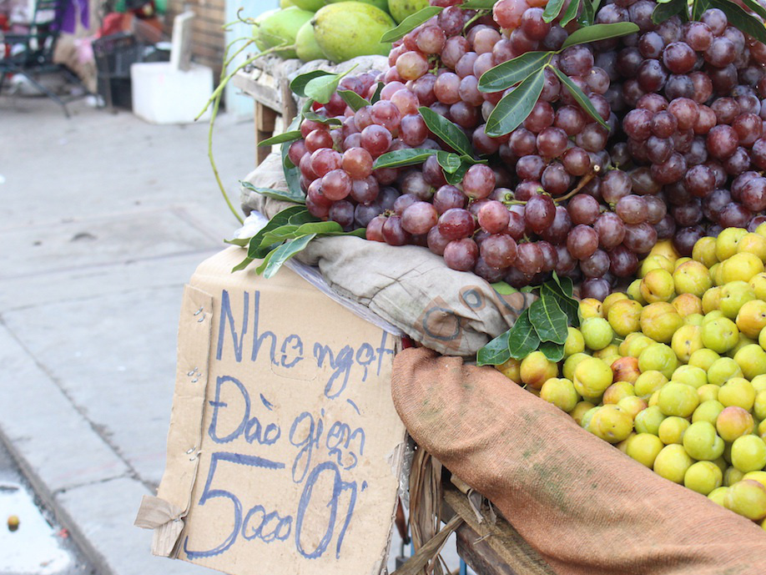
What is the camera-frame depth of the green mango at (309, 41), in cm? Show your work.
Opposite edges: (305, 22), (320, 59)
Physical size across the line of sight ≈ 11.0 cm
Apparent size = √((320 − 305)² + (59 − 22)²) = 40 px
Focal length ≈ 870 px
Depth = focal length × physical size ÷ apparent size = 870 × 11.0 ÷ 40 = 239.2 cm
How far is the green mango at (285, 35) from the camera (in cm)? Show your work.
Opposite edges: (297, 7), (277, 55)
Physical size across the line of sight ≈ 15.4 cm
Apparent size = √((297 − 277)² + (55 − 7)²) = 52 px
Depth = focal length × physical size ÷ apparent size = 870 × 15.4 ÷ 52 = 257.7 cm
